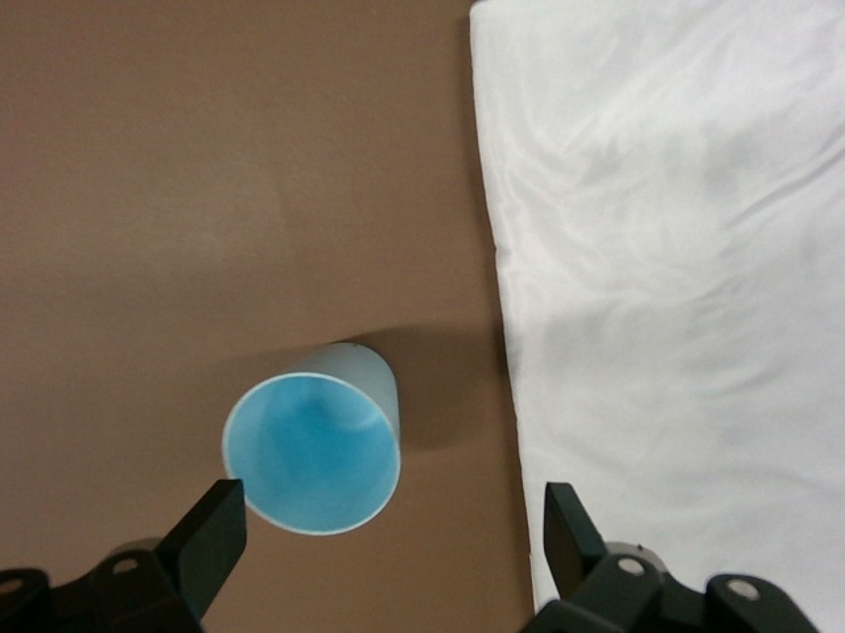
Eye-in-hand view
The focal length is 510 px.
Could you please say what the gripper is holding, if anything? It isn't holding anything
Would you need to slide right to line up with the blue cup at (313, 450)? Write 1 for yes and 0 for no. 0
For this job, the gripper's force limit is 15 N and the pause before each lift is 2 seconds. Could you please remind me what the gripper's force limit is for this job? The gripper's force limit is 15 N.
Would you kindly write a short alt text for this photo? Blue cup beside white cloth on brown surface
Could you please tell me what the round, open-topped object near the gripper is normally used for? Holding drinks
I'd like the distance from the camera to the blue cup at (313, 450). Give it in centimetres. Reply in plain English. It's roughly 27.7 centimetres from the lens.
